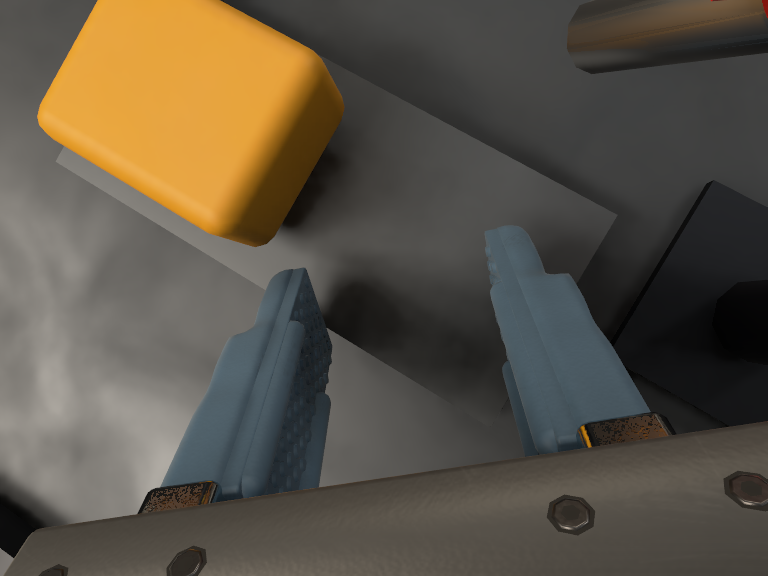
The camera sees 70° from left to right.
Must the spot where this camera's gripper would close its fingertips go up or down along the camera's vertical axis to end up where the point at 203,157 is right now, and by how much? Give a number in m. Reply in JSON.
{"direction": "up", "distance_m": 0.031}

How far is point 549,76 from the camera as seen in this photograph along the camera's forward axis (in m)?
0.172

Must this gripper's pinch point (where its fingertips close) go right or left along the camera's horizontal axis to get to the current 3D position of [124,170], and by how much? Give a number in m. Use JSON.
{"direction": "left", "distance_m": 0.067}

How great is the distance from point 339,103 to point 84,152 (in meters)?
0.064

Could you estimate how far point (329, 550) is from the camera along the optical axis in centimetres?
6.0

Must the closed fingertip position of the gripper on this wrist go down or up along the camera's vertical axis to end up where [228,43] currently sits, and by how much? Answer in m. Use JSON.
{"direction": "up", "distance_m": 0.057}

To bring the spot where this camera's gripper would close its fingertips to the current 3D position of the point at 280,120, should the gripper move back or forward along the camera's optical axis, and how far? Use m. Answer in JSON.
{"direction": "back", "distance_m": 0.028}

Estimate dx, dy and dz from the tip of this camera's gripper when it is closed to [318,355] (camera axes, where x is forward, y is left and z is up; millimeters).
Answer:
(-11, 23, -17)

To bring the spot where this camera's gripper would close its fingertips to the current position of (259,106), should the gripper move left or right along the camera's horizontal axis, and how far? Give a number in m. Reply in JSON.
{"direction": "left", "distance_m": 0.034}

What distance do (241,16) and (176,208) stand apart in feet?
0.155

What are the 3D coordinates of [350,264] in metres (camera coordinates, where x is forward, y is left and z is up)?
(0.163, 0.010, 0.007)

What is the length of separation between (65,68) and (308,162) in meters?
0.061

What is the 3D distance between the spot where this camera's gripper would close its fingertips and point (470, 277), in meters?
0.021

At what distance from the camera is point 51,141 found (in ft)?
0.637

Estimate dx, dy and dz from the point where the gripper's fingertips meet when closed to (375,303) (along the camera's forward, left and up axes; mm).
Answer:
(8, 8, -3)

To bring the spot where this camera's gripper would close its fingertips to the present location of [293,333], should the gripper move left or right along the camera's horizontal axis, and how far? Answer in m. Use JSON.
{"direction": "left", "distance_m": 0.026}

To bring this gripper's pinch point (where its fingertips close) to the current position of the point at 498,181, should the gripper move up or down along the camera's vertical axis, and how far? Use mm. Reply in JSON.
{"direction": "up", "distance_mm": 32}

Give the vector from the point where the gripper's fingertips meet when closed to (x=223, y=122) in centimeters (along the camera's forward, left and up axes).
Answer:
(-2.8, 4.2, 3.9)

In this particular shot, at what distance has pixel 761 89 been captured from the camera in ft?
0.538

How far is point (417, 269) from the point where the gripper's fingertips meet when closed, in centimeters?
1.1
